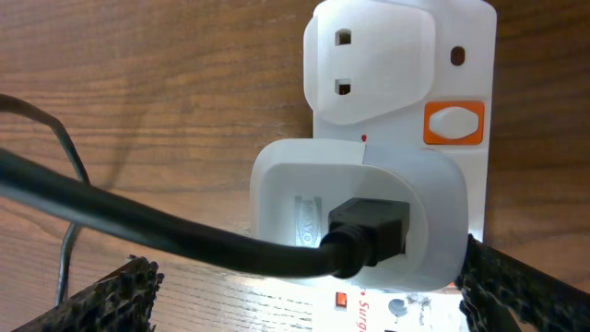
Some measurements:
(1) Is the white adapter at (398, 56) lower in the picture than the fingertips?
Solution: No.
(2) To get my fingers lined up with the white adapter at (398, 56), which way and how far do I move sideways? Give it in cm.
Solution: Roughly 3.8 cm to the right.
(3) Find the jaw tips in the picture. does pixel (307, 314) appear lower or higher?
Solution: Pixel (307, 314) is lower in the picture.
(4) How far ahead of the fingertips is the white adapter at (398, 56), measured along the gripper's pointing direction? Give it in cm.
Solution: Roughly 4.2 cm ahead of the tips.
